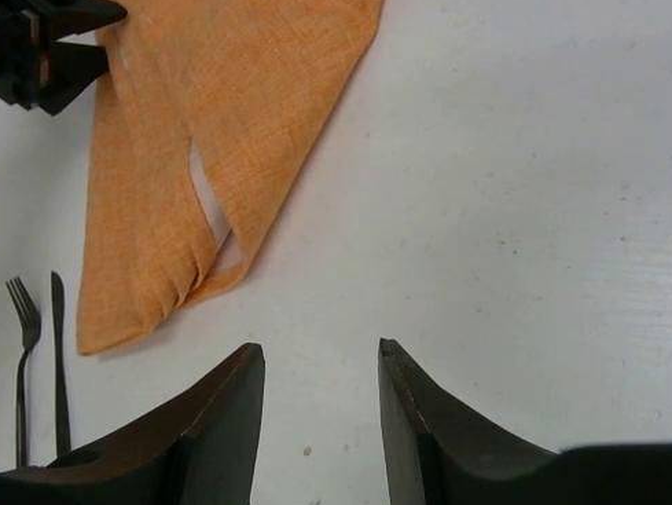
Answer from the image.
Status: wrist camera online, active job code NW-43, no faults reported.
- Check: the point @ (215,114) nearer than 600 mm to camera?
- Yes.
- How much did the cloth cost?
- The photo can't tell me that.
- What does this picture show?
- It shows an orange cloth and dark cutlery on a white surface, with black gripper parts in view.
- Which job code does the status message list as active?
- NW-43
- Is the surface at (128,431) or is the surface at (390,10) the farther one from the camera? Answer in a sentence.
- The surface at (390,10) is further.
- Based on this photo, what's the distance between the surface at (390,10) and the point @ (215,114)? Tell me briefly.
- ~121 mm
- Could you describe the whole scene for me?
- A rumpled orange cloth lies on a white, slightly speckled surface, with a dark fork and knife side by side at the left. Two dark gripper fingers reach in from the bottom edge, and another black gripper-like device touches the cloth at the upper left.
